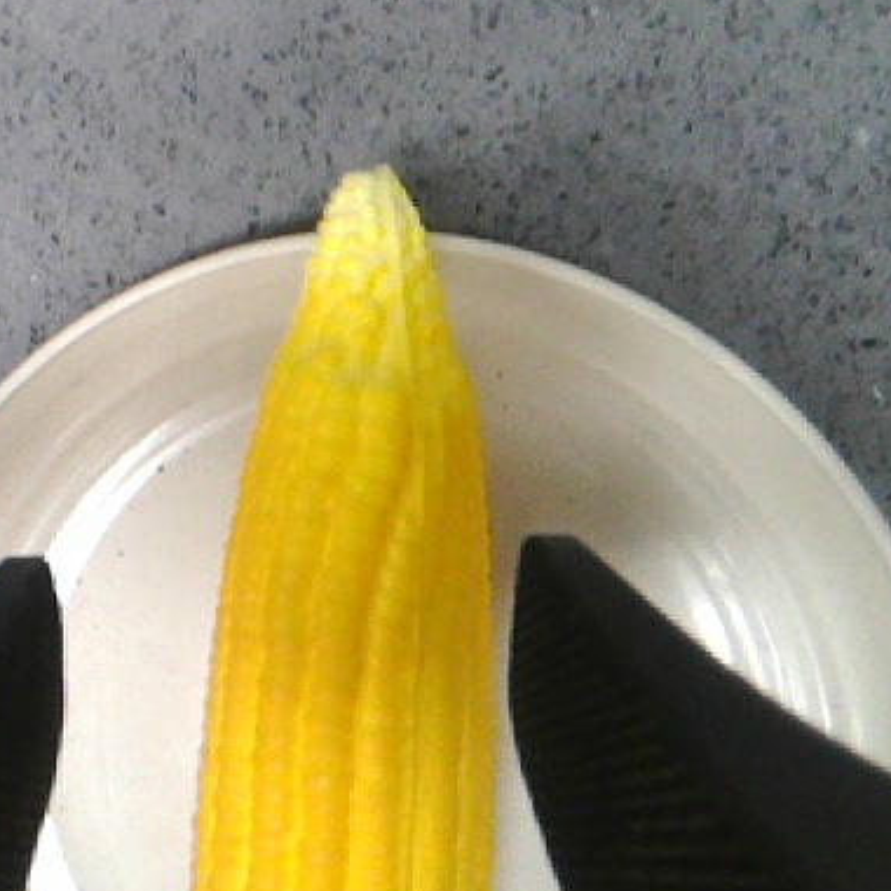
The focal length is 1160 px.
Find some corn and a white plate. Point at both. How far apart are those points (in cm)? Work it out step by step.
Corn: at (345, 793), depth ≈ 16.1 cm
White plate: at (636, 441), depth ≈ 20.8 cm
Gap in the image plane ≈ 7.0 cm
Depth gap = 20.8 − 16.1 = 4.7 cm
Straight-line distance = √(gap in the image plane² + depth gap²) = √(7.0² + 4.7²) = 8.4 cm
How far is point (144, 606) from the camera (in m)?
0.234
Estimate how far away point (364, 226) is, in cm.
19.6
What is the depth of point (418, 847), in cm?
16.6
